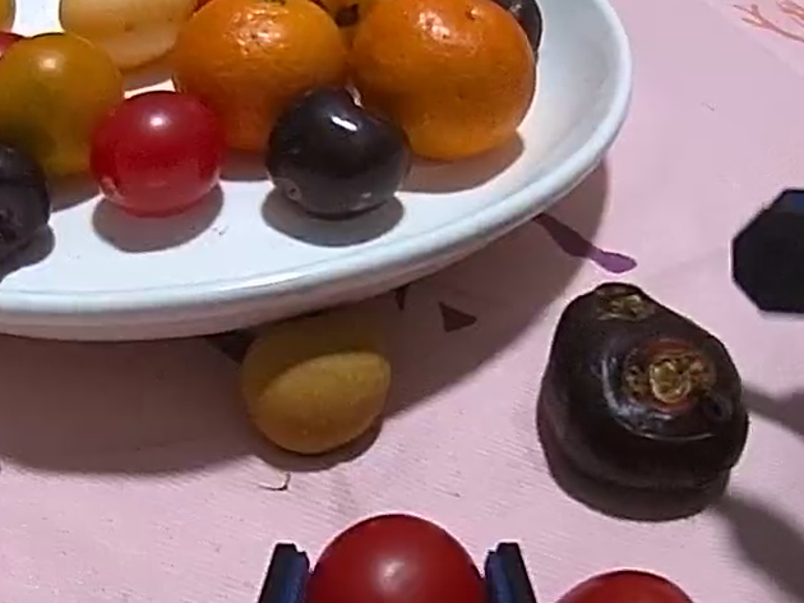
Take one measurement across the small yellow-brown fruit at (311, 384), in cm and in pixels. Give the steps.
Real size: about 2.8 cm
Opposite edges: (244, 400), (390, 367)
Size in the image = sqrt((390 - 244)^2 + (400 - 367)^2) = 150 px
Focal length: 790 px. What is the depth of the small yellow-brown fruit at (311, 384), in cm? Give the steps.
Distance = focal length * real size / size in the image = 790 * 2.8 / 150 = 14.7 cm
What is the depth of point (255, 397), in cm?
14.5
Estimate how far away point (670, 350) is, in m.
0.151
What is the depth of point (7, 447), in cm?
14.9
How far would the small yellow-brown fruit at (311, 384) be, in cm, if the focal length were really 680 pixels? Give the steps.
Distance = focal length * real size / size in the image = 680 * 2.8 / 150 = 12.7 cm
